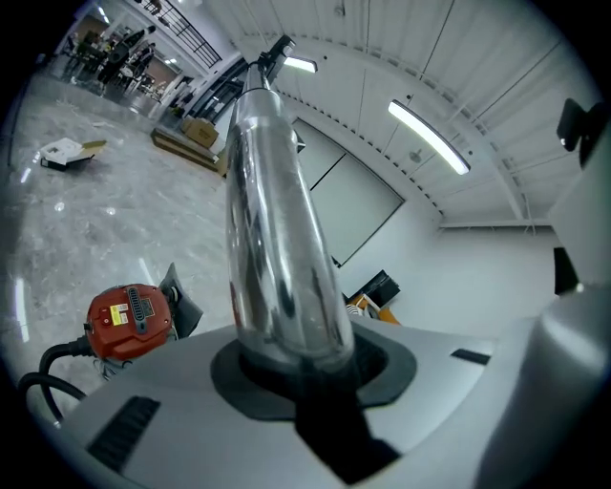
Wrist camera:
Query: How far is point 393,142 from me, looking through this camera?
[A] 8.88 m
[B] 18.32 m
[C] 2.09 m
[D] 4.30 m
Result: [C] 2.09 m
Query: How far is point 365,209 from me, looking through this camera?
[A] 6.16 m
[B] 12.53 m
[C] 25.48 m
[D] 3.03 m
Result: [D] 3.03 m
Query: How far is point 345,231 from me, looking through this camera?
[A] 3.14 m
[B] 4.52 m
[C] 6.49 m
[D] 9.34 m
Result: [A] 3.14 m
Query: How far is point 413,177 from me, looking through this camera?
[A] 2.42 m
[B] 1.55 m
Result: [A] 2.42 m
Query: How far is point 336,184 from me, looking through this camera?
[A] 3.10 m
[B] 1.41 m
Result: [A] 3.10 m
